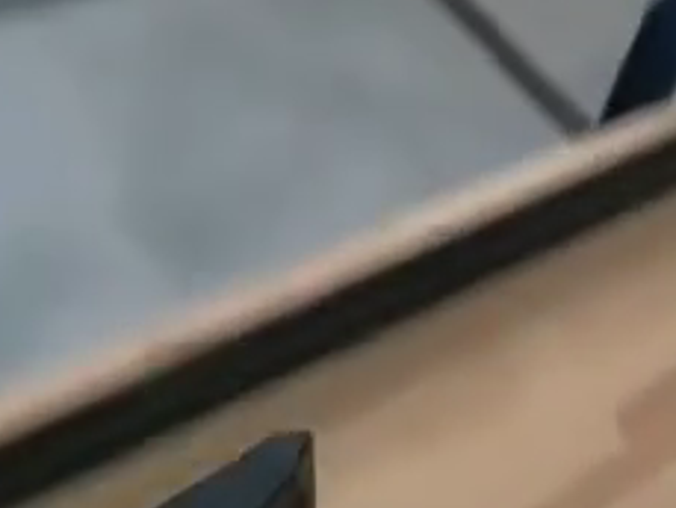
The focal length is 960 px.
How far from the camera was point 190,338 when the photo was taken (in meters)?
0.340

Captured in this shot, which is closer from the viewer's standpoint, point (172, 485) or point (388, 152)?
point (172, 485)

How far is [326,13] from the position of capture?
1840mm

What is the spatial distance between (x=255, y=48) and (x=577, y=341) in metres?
1.465

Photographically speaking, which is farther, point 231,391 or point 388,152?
point 388,152

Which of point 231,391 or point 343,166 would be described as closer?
point 231,391

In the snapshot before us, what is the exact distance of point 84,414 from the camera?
319 millimetres

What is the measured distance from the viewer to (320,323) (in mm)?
347

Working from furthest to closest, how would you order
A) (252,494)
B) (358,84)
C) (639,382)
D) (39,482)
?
(358,84), (639,382), (39,482), (252,494)

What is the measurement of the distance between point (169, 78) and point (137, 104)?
3.31 inches

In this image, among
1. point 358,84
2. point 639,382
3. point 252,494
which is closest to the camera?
point 252,494

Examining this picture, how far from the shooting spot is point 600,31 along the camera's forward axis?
74.08 inches

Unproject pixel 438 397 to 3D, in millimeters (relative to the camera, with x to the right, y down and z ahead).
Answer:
(37, 52, 346)

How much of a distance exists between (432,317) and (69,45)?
1.489 metres

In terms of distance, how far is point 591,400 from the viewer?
0.349m

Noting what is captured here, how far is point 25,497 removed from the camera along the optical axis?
310mm

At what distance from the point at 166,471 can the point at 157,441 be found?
0.012m

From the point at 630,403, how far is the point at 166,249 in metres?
1.172

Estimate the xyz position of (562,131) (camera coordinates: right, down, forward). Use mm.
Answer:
(401, -217, 1691)

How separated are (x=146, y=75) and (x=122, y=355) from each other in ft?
4.658

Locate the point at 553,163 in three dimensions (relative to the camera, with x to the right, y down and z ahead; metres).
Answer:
(0.095, -0.039, 0.416)

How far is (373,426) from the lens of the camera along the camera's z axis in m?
0.336

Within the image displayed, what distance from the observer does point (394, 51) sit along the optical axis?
1785 mm
